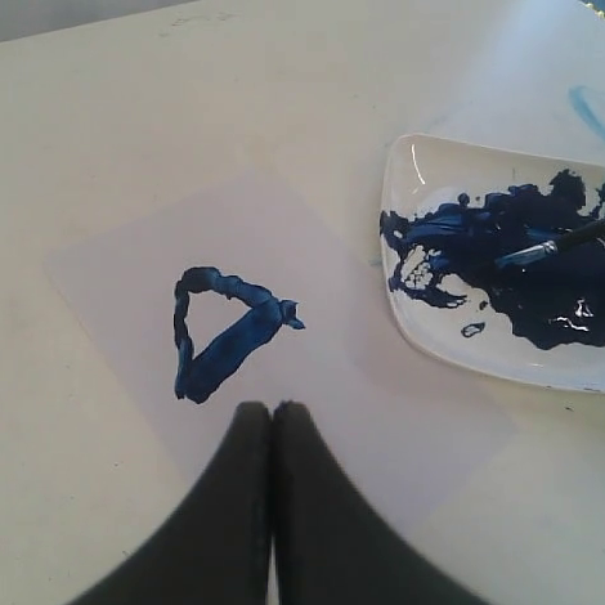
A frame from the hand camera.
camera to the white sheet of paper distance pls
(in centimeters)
42.8 centimeters
